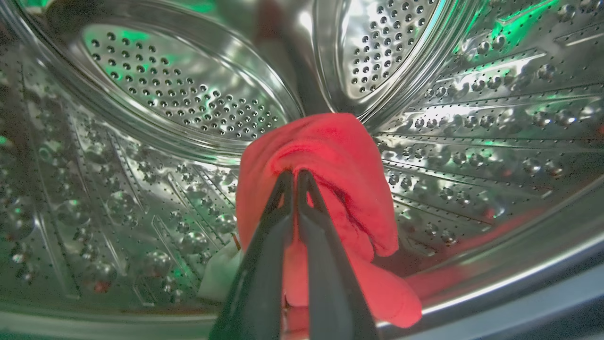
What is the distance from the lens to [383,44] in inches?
13.01

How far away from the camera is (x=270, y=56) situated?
331 millimetres

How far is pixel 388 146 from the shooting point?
0.348 metres

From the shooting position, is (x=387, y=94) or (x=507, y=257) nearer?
(x=507, y=257)

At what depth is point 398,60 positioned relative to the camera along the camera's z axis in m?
0.349

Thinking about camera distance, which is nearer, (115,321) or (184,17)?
(115,321)

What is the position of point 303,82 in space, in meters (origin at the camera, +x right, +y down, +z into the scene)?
(0.006, -0.125, 0.360)

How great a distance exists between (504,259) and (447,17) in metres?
0.318

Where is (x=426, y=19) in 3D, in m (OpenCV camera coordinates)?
(0.176, -0.200, 0.314)

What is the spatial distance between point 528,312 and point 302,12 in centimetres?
34.4

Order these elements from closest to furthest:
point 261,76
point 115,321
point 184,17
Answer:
point 115,321
point 184,17
point 261,76

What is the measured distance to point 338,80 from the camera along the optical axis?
36.1 cm

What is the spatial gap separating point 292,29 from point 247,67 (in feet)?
0.278

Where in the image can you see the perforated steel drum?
[179,95]

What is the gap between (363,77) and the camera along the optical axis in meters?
0.360

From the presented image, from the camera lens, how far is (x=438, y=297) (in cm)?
14.7

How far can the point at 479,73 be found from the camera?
0.296 m

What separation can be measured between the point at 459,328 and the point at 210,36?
1.237 feet
